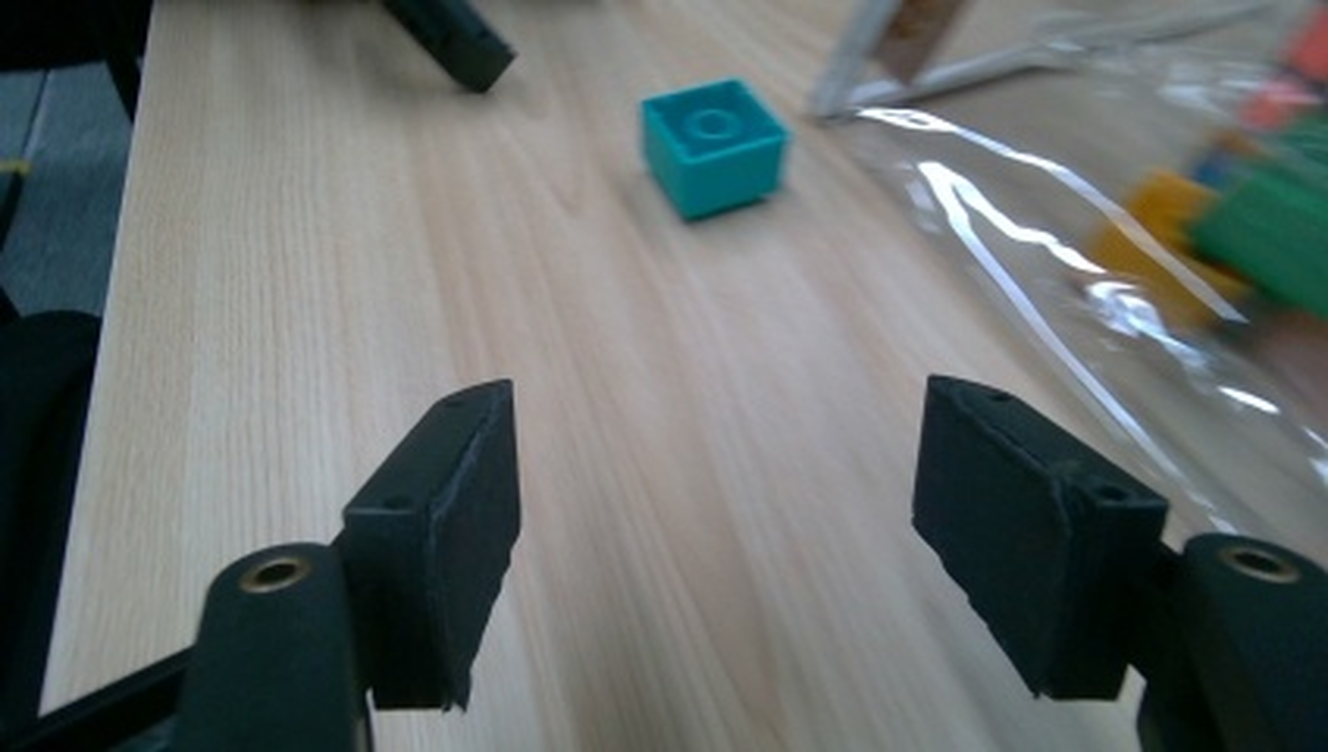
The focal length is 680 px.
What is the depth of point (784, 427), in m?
0.16
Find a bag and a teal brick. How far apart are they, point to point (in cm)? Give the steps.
Bag: at (1100, 264), depth ≈ 18.5 cm
Teal brick: at (715, 148), depth ≈ 18.5 cm
Difference across the image ≈ 11.0 cm
Depth difference = 18.5 − 18.5 = 0.0 cm
Total distance = √(difference across the image² + depth difference²) = √(11.0² + 0.0²) = 11.0 cm
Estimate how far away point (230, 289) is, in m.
0.18
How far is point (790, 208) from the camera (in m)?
0.20
